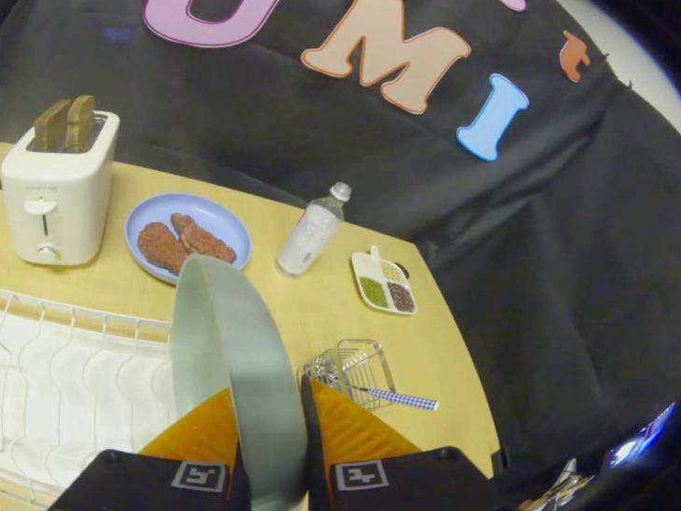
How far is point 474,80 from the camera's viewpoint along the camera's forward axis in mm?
660

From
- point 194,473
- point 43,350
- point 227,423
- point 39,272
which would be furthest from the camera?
point 39,272

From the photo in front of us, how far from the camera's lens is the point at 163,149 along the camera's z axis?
2.102ft

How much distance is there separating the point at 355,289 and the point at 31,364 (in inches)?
22.43

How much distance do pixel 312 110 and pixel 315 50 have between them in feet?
0.589

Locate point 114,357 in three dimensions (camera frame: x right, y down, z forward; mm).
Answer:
(-251, 135, 260)

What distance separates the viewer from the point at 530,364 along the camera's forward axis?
890mm

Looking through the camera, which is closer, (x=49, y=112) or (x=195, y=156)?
(x=49, y=112)

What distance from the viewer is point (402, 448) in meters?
0.082

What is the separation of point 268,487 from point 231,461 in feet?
0.052

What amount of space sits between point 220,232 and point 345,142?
45.0 centimetres

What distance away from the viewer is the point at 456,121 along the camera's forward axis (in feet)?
2.509

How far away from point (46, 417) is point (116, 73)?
739 millimetres

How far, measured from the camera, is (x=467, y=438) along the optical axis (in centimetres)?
47.1

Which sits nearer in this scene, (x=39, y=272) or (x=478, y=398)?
(x=39, y=272)

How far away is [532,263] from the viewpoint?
3.300ft

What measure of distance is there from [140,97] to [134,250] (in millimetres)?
461

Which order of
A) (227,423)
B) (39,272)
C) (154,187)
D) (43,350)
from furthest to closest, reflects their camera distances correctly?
(154,187) > (39,272) > (43,350) > (227,423)

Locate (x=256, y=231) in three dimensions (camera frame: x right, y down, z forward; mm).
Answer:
(-164, -56, 583)

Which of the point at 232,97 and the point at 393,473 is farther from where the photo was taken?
the point at 232,97

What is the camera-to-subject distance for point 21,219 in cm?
19.8

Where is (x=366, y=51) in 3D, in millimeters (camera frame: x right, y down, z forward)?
(91, -537, 557)

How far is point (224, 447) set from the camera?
77 mm
